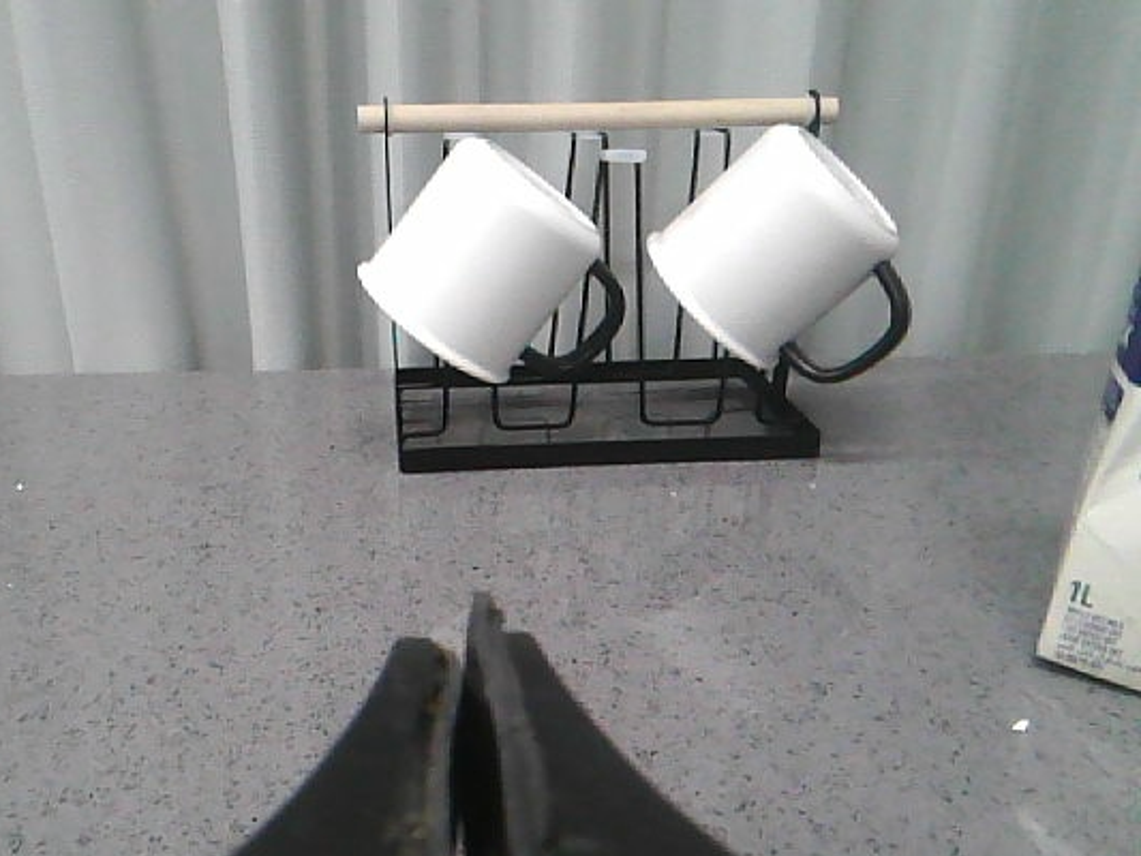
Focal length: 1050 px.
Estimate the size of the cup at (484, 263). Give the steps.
Physical size: about 12.6 cm
Opposite edges: (409, 205), (599, 352)
Apparent size = sqrt((599 - 409)^2 + (352 - 205)^2) = 240 px
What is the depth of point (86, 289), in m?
0.696
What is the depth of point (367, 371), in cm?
72.0
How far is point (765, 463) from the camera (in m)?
0.572
